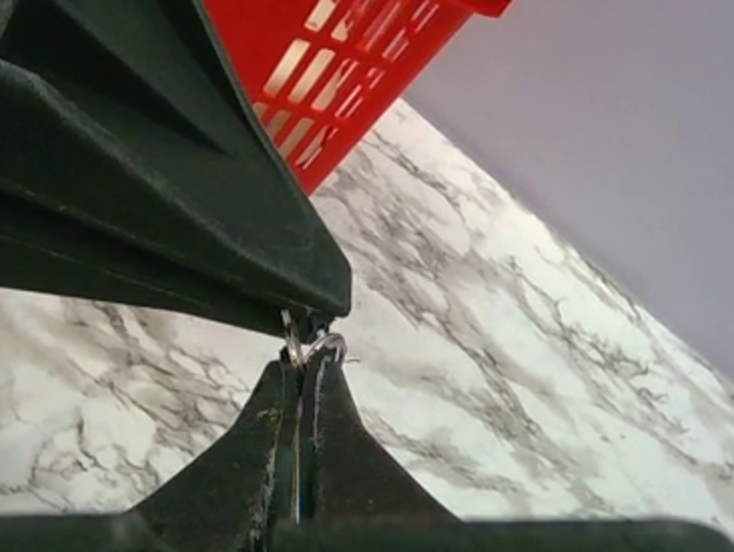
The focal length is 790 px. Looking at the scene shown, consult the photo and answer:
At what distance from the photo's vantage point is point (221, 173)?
0.15m

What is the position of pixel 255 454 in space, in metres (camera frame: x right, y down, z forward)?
(-0.014, 0.022, 0.099)

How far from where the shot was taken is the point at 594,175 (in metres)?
0.70

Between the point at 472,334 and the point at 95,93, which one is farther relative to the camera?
the point at 472,334

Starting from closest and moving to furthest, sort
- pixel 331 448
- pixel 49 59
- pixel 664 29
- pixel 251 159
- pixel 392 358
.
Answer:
pixel 331 448 < pixel 49 59 < pixel 251 159 < pixel 392 358 < pixel 664 29

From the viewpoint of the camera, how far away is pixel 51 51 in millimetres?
129

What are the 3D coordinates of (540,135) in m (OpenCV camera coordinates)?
(0.155, -0.125, 0.709)

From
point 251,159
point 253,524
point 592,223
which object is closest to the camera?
point 253,524

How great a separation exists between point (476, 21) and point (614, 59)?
122 mm

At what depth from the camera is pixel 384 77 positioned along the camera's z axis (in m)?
0.44

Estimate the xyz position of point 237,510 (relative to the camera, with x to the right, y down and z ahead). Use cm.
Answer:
(-1.3, 2.4, 8.1)

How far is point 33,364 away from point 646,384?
47.8 centimetres

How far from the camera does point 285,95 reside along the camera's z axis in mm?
443

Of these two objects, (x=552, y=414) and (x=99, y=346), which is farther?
(x=552, y=414)

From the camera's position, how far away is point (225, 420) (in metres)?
0.44

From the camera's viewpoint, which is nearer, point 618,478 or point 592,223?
point 618,478

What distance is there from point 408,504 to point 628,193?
0.66 metres

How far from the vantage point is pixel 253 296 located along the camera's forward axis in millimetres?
153

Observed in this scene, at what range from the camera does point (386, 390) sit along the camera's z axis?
51.2 centimetres

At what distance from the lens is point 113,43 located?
0.13 m

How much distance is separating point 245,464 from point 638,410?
0.59 metres

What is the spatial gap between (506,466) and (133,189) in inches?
17.28

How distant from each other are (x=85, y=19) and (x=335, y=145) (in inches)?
13.99
